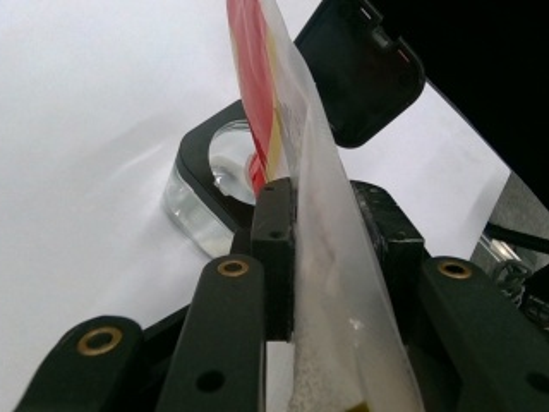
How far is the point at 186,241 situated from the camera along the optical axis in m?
0.274

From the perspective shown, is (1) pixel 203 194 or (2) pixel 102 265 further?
(2) pixel 102 265

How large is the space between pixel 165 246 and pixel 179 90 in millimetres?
134

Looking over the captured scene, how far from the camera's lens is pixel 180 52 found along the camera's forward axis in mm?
326

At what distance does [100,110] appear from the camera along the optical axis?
282 mm

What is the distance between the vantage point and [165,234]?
0.886 ft

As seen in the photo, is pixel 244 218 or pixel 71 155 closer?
pixel 244 218

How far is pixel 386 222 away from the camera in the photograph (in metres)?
0.087

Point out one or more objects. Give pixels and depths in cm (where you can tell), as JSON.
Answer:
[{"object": "pouch", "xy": [335, 265]}, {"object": "container", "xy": [199, 201], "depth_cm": 21.8}]

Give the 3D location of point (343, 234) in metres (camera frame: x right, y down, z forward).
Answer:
(0.015, 0.006, 0.082)

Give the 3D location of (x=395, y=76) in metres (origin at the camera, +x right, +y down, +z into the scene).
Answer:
(0.063, -0.068, 0.192)

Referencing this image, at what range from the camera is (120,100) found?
0.955 feet

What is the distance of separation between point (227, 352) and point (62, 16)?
1.098ft

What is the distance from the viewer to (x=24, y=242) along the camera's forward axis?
0.235 m

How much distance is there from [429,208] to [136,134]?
0.933 ft

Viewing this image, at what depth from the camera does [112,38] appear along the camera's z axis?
12.03 inches

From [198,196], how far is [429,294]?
16.4 centimetres
